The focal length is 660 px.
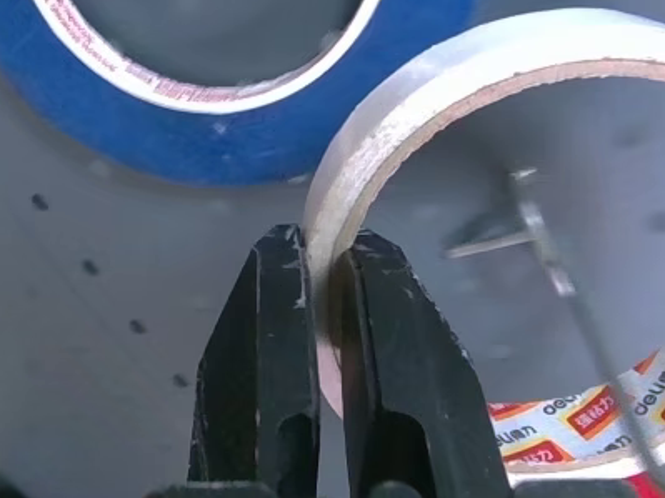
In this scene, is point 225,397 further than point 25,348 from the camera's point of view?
No

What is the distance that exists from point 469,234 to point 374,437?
101 millimetres

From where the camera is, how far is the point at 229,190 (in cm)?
17.4

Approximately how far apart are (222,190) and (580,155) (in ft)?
0.29

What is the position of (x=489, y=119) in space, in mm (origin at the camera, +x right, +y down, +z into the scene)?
(37, -31, 159)

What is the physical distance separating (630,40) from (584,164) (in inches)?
2.77

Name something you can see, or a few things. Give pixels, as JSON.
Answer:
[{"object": "wire hook", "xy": [540, 240]}]

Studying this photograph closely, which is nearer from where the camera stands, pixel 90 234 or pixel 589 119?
pixel 589 119

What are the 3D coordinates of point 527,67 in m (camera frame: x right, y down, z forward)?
(0.027, -0.026, 0.096)

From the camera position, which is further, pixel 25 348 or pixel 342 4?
pixel 25 348

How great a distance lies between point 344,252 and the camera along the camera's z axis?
0.11 meters

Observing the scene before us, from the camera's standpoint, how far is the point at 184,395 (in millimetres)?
220

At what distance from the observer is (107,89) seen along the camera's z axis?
0.15m

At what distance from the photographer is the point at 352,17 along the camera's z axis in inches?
5.74

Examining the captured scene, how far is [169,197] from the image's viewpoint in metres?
0.18

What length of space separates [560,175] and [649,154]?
0.77 inches

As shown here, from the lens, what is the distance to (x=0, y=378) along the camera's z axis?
22.9 cm

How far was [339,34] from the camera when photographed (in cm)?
14.8
